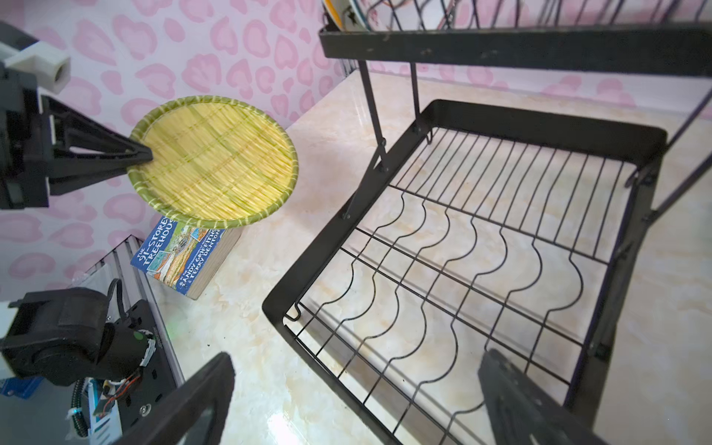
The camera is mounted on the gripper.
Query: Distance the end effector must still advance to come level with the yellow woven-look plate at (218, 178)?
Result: 235 millimeters along the approach axis.
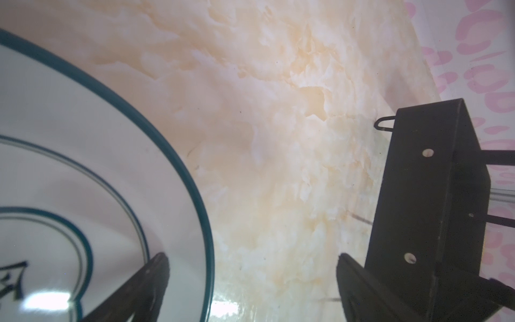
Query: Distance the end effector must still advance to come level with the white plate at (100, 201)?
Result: 13 millimeters along the approach axis.
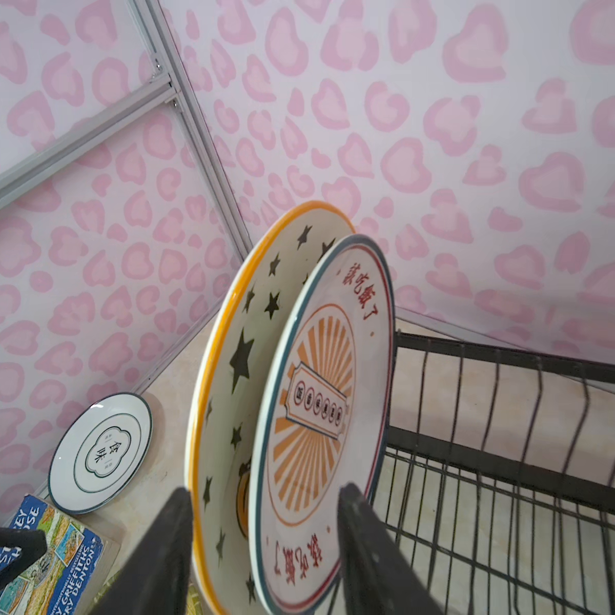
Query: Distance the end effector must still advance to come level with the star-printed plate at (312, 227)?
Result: 117 millimeters along the approach axis.
